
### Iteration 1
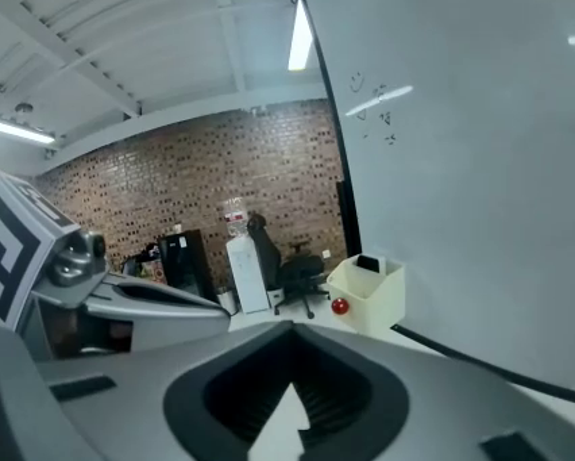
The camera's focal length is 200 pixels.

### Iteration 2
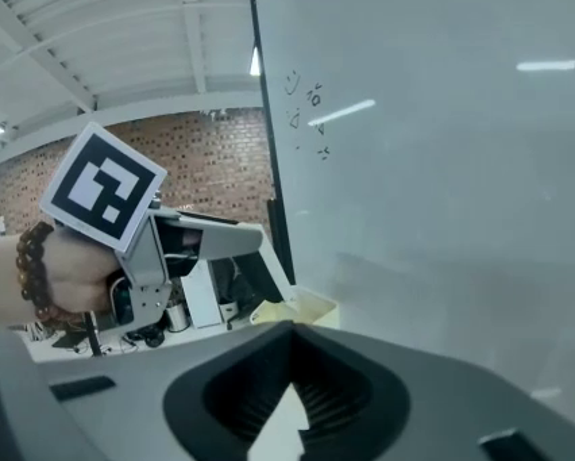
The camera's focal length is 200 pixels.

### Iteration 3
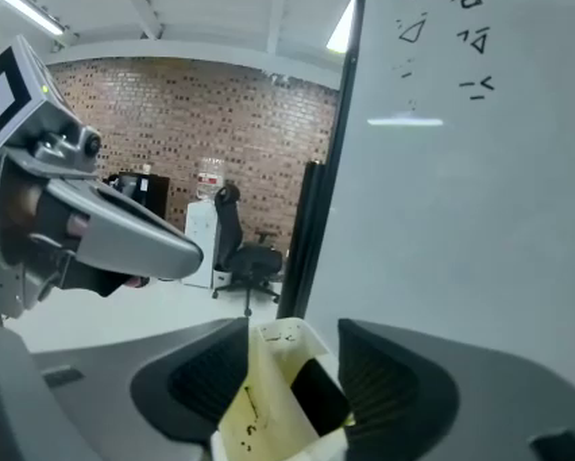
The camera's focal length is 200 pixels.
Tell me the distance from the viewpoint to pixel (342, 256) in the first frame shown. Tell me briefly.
Its depth is about 2.70 meters.
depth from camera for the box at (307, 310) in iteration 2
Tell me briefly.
That's 0.31 meters.
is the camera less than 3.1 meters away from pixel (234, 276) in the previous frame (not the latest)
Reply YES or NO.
YES.
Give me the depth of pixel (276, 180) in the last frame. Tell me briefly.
2.29 meters.
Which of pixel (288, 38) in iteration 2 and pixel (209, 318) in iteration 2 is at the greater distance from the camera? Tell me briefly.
Pixel (209, 318) in iteration 2 is farther.
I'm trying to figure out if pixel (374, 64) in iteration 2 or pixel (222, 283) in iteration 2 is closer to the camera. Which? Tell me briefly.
Pixel (374, 64) in iteration 2, by the look of it.
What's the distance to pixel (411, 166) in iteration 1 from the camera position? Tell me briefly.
Pixel (411, 166) in iteration 1 sits about 0.27 meters away.
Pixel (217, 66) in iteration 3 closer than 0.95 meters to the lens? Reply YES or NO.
NO.
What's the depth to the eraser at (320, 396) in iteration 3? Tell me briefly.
I'd estimate 0.14 meters.
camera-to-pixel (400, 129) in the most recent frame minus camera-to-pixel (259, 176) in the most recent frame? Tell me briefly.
That's about -2.13 meters.
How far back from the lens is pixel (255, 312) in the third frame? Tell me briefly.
Maybe 1.81 meters.
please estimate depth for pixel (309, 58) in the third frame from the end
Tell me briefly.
About 2.15 meters from the camera.
